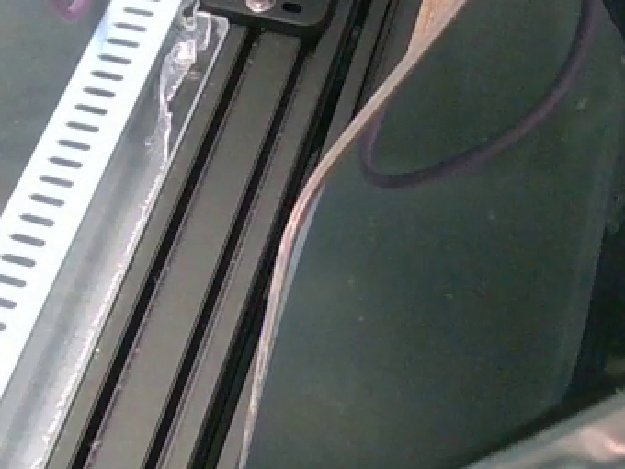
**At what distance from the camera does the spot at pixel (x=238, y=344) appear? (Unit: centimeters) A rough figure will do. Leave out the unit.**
32

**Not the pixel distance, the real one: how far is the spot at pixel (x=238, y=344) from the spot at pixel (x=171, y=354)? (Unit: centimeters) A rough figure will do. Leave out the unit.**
3

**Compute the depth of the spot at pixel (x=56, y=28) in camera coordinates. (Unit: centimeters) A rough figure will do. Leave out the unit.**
39

